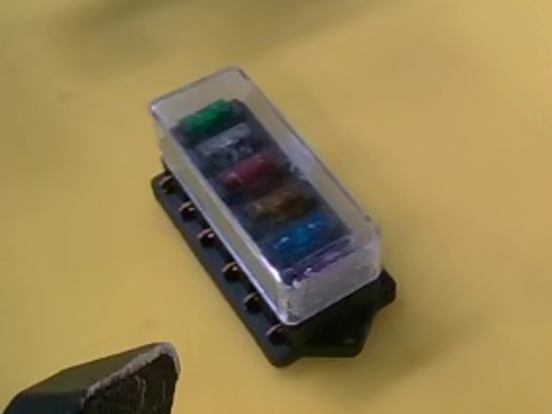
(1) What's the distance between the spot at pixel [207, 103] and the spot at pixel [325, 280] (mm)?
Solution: around 85 millimetres
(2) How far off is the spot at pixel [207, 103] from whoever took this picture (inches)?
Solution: around 11.2 inches
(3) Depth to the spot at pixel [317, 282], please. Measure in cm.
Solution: around 23.9 centimetres
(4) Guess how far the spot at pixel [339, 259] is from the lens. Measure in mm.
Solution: around 237 millimetres
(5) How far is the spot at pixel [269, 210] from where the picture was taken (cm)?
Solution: around 25.3 centimetres
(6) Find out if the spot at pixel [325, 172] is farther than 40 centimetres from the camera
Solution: no
